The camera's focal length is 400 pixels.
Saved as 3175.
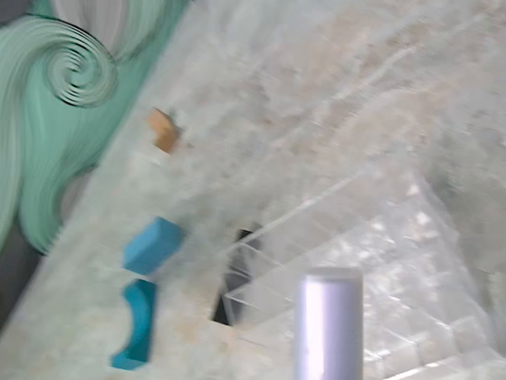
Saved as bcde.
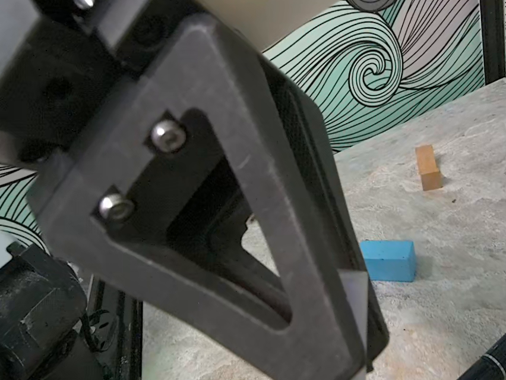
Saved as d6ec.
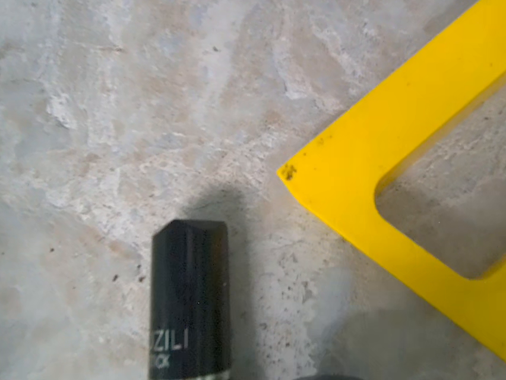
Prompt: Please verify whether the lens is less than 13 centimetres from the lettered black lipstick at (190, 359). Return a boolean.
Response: True

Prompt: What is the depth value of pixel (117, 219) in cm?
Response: 12.1

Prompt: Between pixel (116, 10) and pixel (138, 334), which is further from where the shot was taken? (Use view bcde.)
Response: pixel (138, 334)

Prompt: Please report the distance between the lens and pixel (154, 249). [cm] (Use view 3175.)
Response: 41.2

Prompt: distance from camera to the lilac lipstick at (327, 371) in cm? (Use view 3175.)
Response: 8.2

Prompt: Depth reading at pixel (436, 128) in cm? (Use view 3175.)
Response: 25.3

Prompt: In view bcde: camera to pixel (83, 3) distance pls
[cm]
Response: 8.8

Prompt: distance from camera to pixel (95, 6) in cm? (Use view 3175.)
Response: 71.9

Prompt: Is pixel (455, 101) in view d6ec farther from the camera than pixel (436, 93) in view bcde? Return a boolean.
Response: False

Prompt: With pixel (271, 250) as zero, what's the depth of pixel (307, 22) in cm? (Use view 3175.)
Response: 6.9

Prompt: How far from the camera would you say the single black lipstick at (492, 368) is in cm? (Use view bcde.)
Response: 24.1

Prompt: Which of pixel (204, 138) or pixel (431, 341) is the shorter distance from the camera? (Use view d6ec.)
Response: pixel (431, 341)

